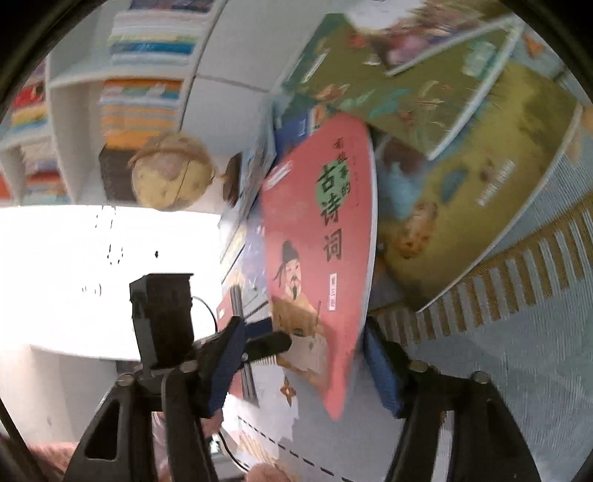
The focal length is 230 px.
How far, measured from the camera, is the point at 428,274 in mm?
116

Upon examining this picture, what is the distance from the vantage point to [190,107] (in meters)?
0.38

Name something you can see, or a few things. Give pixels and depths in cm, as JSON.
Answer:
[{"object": "tan globe", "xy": [171, 171], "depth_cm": 36.3}]

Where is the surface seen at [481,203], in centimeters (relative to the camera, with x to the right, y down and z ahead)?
(9.1, -3.0, 8.5)

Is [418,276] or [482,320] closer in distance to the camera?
[482,320]

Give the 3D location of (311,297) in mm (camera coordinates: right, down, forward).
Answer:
(10, 27, 179)

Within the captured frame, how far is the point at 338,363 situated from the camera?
148 millimetres

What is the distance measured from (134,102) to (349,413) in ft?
2.31

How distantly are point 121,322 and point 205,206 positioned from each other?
145.8 centimetres

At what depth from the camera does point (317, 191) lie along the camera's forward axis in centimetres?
17.6

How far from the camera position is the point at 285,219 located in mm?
220

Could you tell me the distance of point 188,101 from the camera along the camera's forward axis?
36.6cm

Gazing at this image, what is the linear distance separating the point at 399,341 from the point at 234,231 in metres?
0.43

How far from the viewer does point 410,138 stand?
106 mm

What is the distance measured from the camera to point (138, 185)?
36.7 cm

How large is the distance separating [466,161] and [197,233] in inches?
74.16

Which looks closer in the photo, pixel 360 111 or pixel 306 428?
pixel 360 111

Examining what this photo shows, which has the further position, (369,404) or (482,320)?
(369,404)
